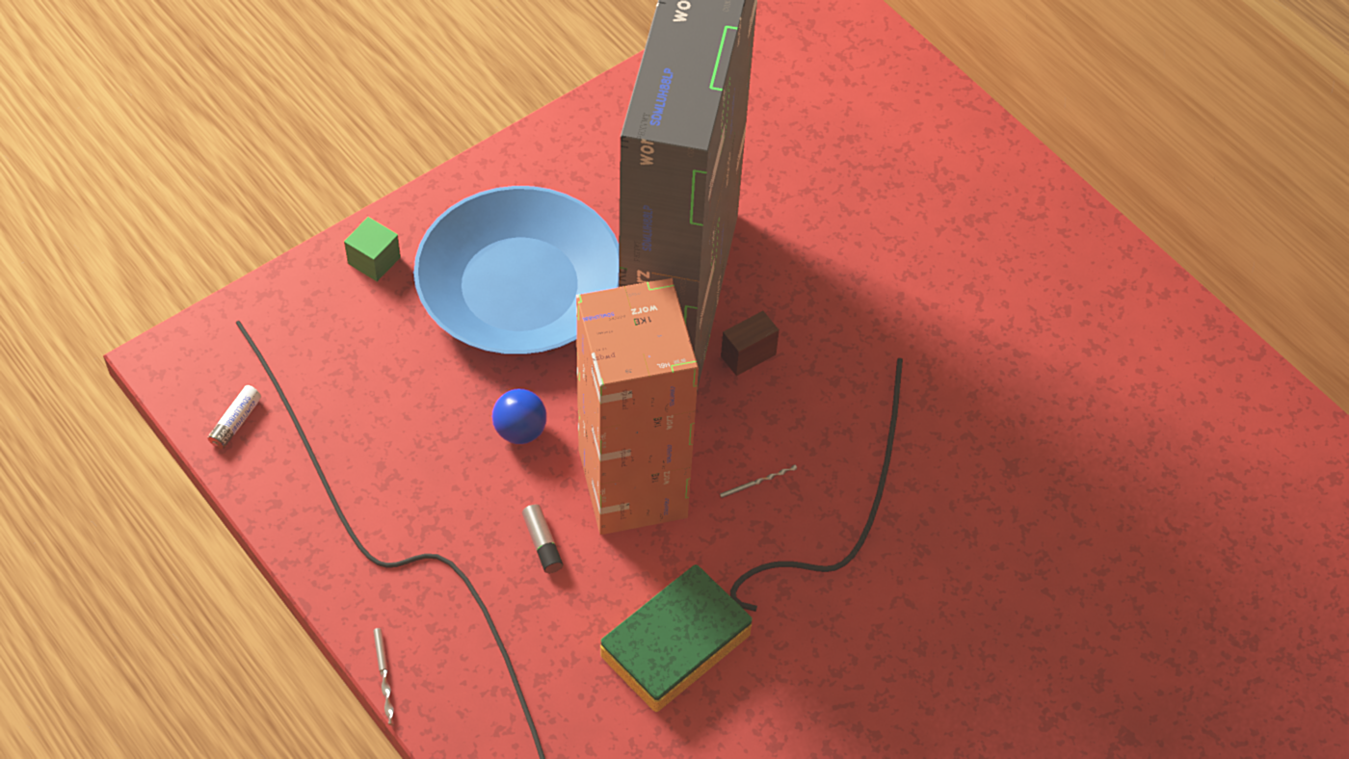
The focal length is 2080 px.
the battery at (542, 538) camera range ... 146 cm.
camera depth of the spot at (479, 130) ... 257 cm.
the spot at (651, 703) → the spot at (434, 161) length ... 127 cm.
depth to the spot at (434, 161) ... 254 cm.
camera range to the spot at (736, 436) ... 153 cm.
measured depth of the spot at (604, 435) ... 137 cm.
